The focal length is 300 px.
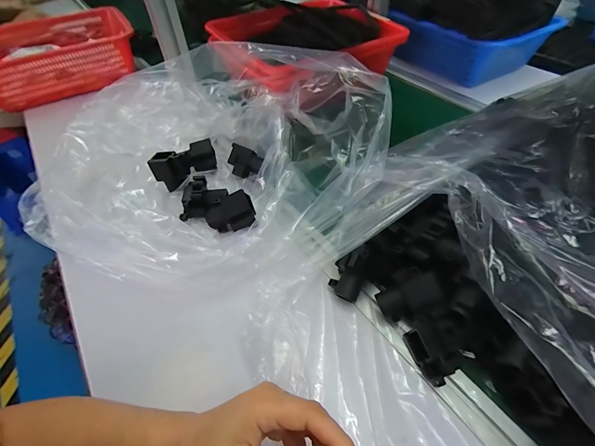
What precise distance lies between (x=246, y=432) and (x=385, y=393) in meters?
0.18

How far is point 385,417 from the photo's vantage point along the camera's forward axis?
0.30 m

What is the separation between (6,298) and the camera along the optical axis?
132.8cm

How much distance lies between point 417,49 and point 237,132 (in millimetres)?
540

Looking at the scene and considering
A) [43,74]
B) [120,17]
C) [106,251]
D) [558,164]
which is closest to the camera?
[558,164]

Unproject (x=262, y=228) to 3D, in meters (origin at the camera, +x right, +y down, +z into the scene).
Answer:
(-0.045, 0.007, 0.387)

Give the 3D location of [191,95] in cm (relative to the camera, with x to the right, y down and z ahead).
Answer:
(-19.7, -23.6, 55.0)

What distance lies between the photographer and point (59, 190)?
1.633 feet

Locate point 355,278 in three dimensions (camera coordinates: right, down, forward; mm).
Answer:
(72, 68, 367)

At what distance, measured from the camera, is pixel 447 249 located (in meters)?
0.34

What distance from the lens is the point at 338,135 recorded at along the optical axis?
0.48 m

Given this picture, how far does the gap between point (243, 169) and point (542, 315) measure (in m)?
0.42

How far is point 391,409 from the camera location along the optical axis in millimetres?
305

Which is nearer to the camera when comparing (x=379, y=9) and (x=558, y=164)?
(x=558, y=164)

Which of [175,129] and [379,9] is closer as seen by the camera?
[175,129]

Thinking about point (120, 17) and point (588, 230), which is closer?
point (588, 230)

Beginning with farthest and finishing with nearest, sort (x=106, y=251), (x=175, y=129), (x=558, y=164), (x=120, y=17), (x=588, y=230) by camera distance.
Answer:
(x=120, y=17), (x=175, y=129), (x=106, y=251), (x=558, y=164), (x=588, y=230)

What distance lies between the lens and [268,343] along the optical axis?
330 mm

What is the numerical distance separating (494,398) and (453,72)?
714mm

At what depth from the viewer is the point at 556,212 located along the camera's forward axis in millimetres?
259

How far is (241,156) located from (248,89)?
0.503 feet

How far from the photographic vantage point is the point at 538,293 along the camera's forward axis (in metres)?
0.26

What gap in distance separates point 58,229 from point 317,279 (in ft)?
1.31
